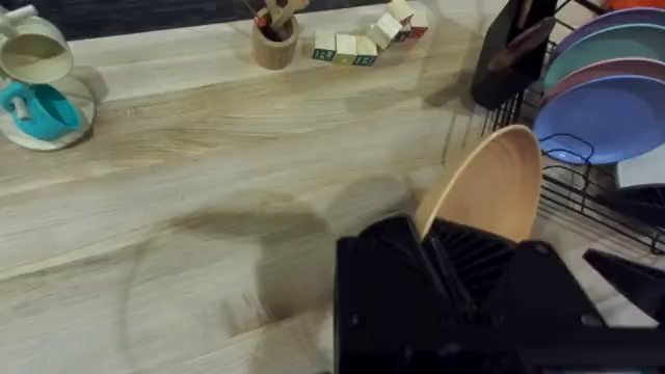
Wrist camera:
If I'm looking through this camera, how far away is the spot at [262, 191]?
~19.6 inches.
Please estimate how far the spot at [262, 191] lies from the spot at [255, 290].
~5.0 inches.
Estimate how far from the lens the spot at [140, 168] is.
~18.5 inches.
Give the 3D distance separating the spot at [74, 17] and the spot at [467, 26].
~54.6 inches.
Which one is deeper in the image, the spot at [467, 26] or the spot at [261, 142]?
The spot at [467, 26].
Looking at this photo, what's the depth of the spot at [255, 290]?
~18.6 inches.
